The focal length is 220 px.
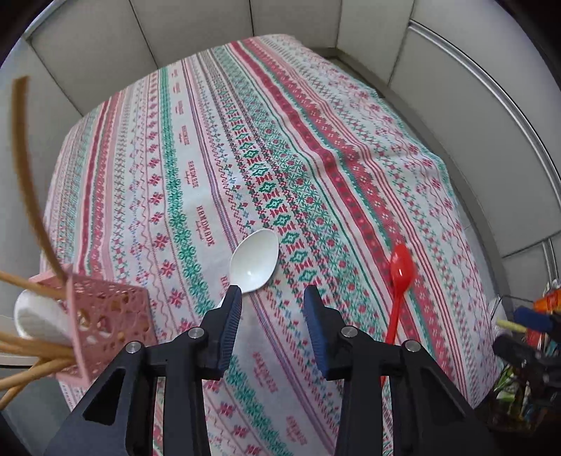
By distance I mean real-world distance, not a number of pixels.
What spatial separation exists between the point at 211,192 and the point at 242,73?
0.790 ft

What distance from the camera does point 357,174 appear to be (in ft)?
0.675

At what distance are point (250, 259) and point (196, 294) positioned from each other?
0.196 feet

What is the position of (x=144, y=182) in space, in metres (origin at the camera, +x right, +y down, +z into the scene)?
(-0.158, -0.066, 0.223)

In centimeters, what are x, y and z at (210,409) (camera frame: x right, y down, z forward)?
(-5.9, 16.0, 14.6)

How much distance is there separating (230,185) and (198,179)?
4.4 cm

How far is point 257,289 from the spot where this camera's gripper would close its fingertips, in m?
0.052

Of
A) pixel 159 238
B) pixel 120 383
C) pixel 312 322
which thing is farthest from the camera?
pixel 159 238

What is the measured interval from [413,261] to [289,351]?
5.70 inches

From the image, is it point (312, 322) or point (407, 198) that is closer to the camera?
point (312, 322)

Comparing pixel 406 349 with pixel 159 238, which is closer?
pixel 406 349

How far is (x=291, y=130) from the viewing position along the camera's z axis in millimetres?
233

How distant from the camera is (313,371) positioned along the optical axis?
6.17 inches

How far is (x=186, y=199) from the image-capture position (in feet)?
0.677

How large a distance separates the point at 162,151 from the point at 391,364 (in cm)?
30.3

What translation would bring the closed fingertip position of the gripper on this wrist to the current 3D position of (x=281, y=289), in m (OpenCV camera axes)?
(0.006, 0.010, 0.048)

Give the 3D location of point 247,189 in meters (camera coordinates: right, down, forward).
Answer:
(-0.025, -0.046, 0.202)

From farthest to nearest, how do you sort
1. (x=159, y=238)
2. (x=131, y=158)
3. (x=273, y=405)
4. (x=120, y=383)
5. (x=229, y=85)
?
(x=229, y=85), (x=131, y=158), (x=159, y=238), (x=273, y=405), (x=120, y=383)

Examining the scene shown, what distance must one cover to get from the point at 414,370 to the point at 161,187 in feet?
0.871

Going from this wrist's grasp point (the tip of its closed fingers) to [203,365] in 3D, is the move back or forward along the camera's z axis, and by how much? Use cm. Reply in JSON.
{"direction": "back", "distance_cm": 6.5}

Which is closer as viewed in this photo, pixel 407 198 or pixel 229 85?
pixel 407 198

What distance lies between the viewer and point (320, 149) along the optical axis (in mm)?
214

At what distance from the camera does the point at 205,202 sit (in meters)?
0.201

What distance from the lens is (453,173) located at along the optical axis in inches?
20.33

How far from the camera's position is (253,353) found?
0.163m

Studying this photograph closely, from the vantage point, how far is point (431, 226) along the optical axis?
0.188 metres

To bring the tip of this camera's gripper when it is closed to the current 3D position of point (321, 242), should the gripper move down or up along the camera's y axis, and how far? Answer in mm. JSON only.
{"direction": "up", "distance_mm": 30}
